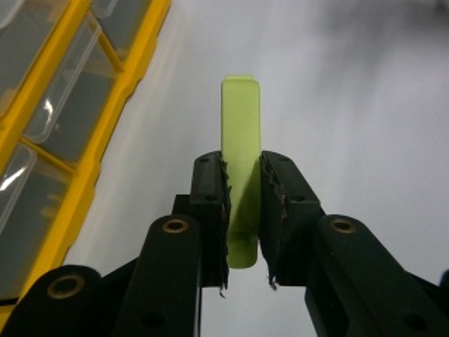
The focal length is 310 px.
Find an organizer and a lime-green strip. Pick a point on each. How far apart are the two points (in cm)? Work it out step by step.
Organizer: pixel (24, 86), depth ≈ 21.4 cm
Lime-green strip: pixel (239, 106), depth ≈ 10.2 cm
Difference across the image ≈ 14.6 cm
Depth difference = 21.4 - 10.2 = 11.2 cm
Straight-line distance = √(difference across the image² + depth difference²) = √(14.6² + 11.2²) = 18.4 cm
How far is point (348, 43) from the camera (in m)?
0.339
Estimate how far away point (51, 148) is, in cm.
25.2
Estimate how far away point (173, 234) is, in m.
0.070
